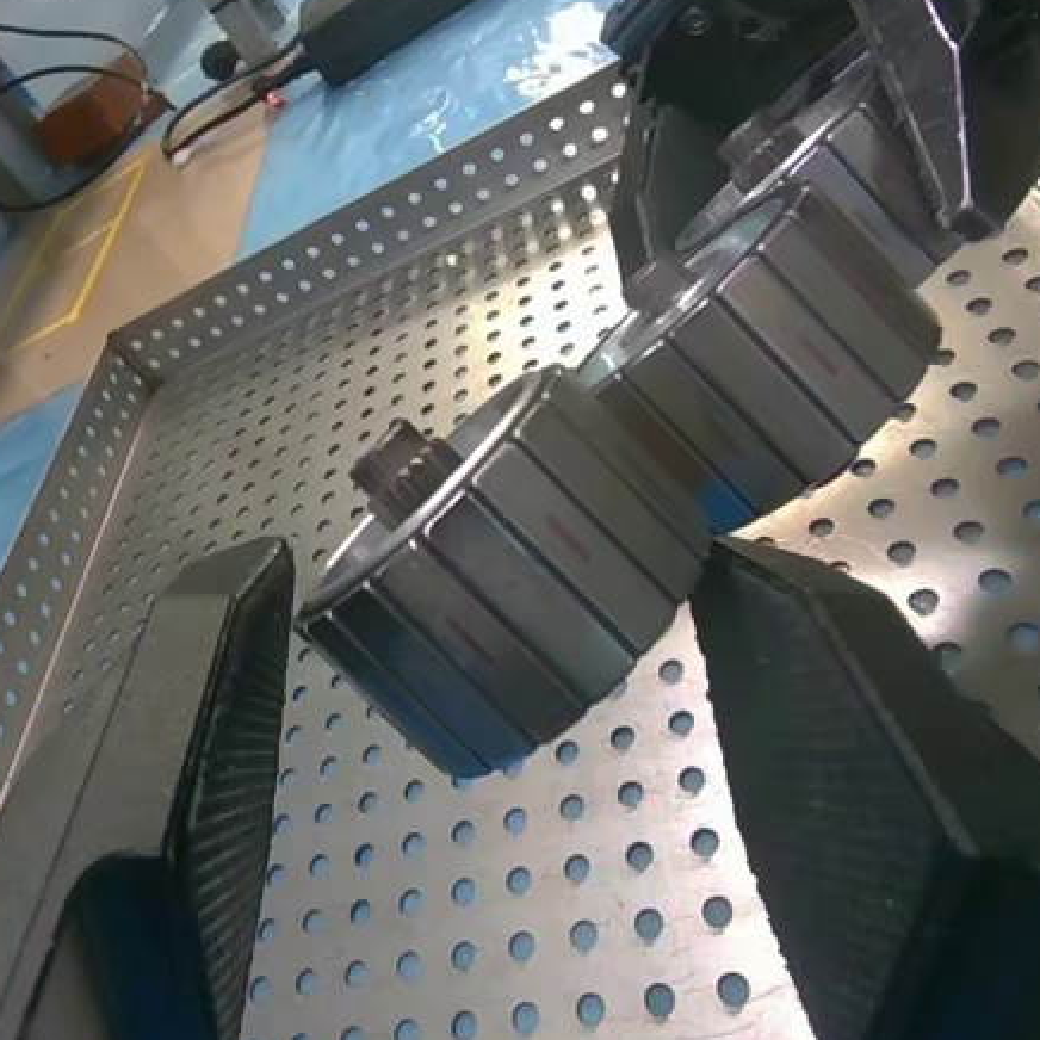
1. Is the metal roller at pixel 523,556's width under 0.075 m? True or false?
true
2. At what distance from the camera does the metal roller at pixel 523,556 appear? Use a full sentence.
In camera coordinates, the metal roller at pixel 523,556 has a depth of 0.082 m.
